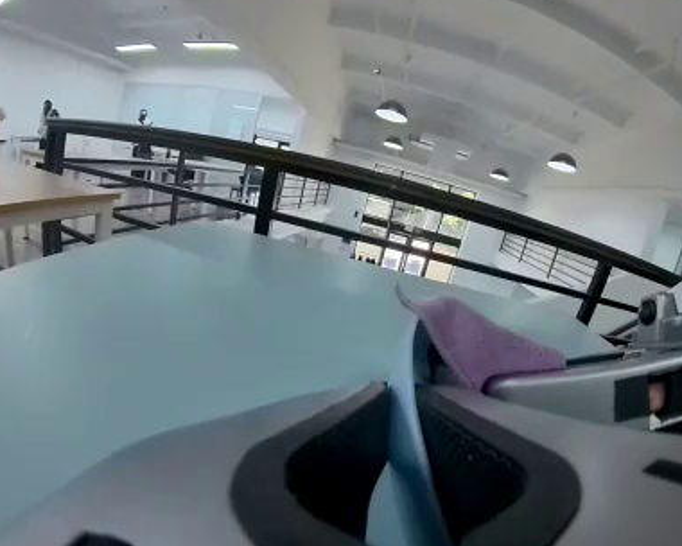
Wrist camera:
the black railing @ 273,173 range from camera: 36.8 inches.
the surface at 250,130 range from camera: 195.7 inches.
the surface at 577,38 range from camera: 73.6 inches.
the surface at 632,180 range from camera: 112.6 inches.
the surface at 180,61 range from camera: 164.8 inches.
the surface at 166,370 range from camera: 10.0 inches.
